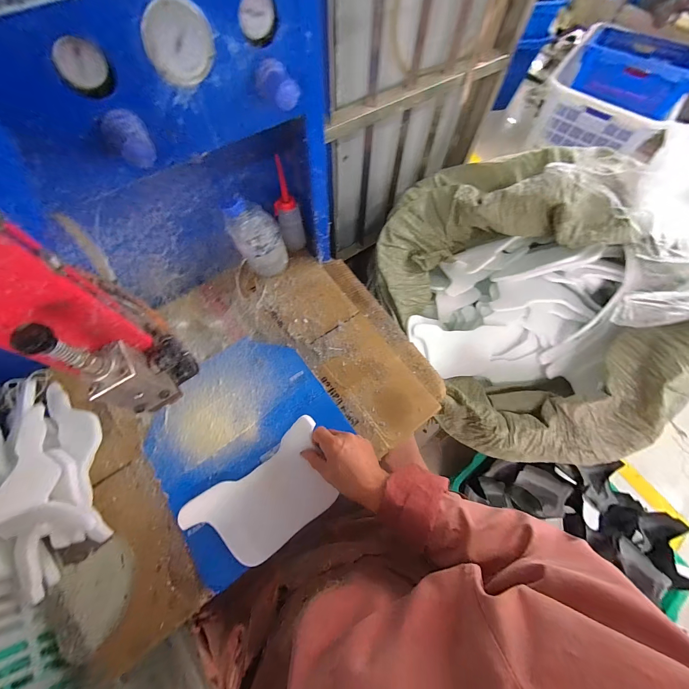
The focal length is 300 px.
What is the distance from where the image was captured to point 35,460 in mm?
428

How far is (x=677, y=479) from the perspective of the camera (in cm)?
106.7

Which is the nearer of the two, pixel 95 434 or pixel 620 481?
pixel 95 434

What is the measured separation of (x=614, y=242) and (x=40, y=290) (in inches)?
33.82

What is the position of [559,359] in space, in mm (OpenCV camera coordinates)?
(495, 35, 692)

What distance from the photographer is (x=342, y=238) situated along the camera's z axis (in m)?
0.883

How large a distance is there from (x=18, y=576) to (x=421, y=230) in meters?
0.910

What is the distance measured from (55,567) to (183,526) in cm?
19.2

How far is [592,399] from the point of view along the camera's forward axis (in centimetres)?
58.9

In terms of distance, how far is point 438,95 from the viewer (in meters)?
0.659

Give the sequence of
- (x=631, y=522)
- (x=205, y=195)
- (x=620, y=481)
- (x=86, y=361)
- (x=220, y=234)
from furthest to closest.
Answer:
(x=620, y=481) > (x=631, y=522) > (x=220, y=234) > (x=205, y=195) > (x=86, y=361)

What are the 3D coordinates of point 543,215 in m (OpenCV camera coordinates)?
(0.430, -0.278, 0.650)

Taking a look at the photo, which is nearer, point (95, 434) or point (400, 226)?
point (95, 434)

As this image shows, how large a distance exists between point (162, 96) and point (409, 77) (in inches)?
19.58

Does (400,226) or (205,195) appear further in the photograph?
(400,226)

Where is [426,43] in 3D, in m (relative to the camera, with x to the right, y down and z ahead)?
(0.148, -0.545, 0.544)

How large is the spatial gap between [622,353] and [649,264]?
179 millimetres

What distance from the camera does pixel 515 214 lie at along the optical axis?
644mm

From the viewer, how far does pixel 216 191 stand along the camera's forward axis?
1.645 ft

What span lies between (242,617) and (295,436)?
0.299 metres

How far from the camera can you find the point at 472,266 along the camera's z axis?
716 millimetres

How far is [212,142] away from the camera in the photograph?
0.344 metres

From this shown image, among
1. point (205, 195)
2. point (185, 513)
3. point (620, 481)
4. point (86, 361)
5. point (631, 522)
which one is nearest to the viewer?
point (86, 361)
